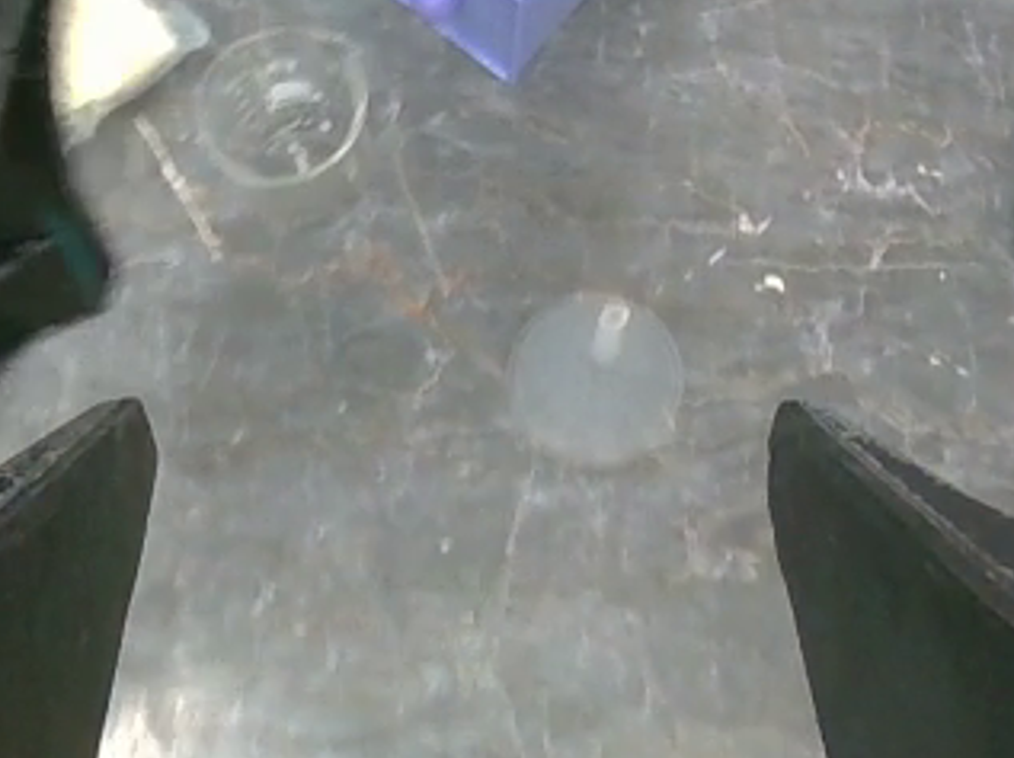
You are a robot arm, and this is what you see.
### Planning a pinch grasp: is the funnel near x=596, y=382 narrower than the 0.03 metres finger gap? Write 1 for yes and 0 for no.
0

